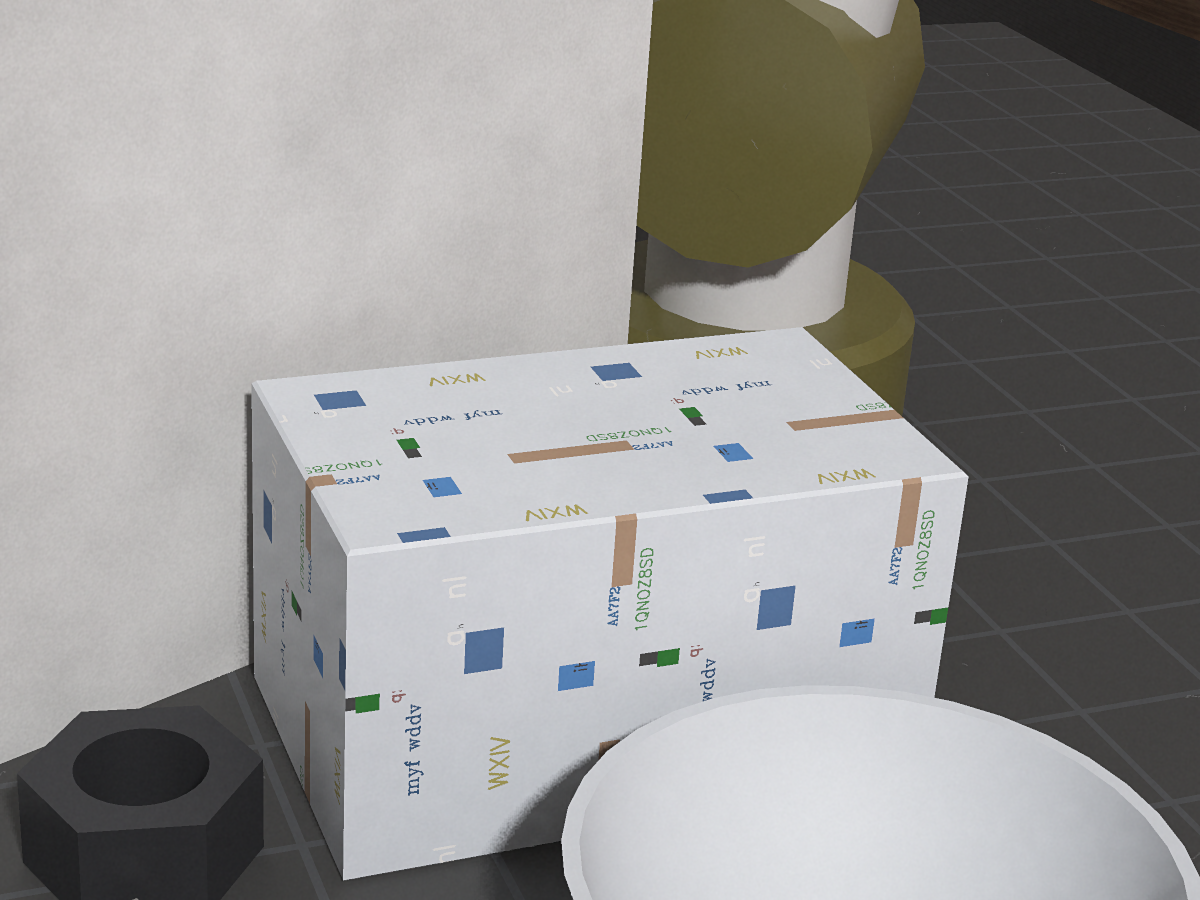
Find the depth of pixel (1178, 337).
A. 26.4 inches
B. 102.1 inches
C. 13.4 inches
D. 52.0 inches
-> A.
how far apart the nut at (147, 838) and the box at (572, 569)
A. 1.2 inches
B. 3.5 inches
C. 2.1 inches
D. 5.9 inches
-> B.
Quick one: depth of the nut at (147, 838)?
A. 21.7 inches
B. 15.2 inches
C. 30.9 inches
-> B.
Can you tell how far pixel (565, 755) is from the camera?
A. 32.7 inches
B. 8.1 inches
C. 4.0 inches
D. 16.3 inches
-> D.
Report the depth value at pixel (691, 19).
A. 20.6 inches
B. 39.9 inches
-> A.
what is distance of the box at (572, 569) to the camera
A. 8.2 inches
B. 15.5 inches
C. 29.6 inches
-> B.
